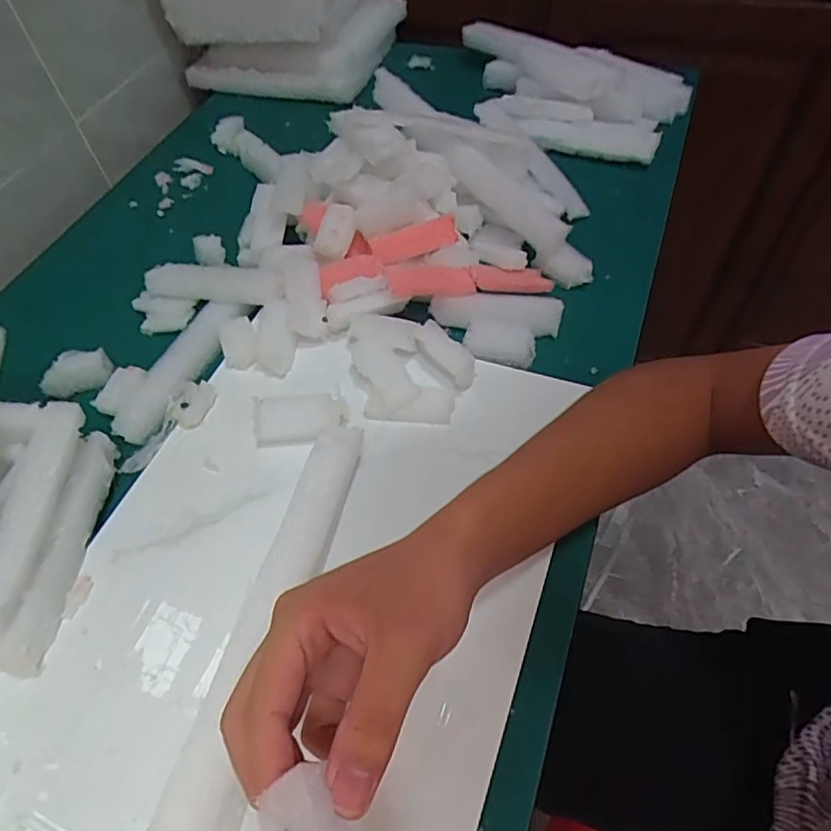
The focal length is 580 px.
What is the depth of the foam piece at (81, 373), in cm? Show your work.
Edges: (39, 385), (112, 363)
Actual size: about 6.4 cm
Size in the image = sqrt((112 - 39)^2 + (385 - 363)^2) = 76 px
Distance from the camera = focal length * actual size / size in the image = 580 * 6.4 / 76 = 48.8 cm
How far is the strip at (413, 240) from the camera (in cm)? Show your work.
Edges: (371, 254), (456, 227)
Actual size: about 7.8 cm
Size in the image = sqrt((456 - 371)^2 + (254 - 227)^2) = 89 px
Distance from the camera = focal length * actual size / size in the image = 580 * 7.8 / 89 = 50.8 cm
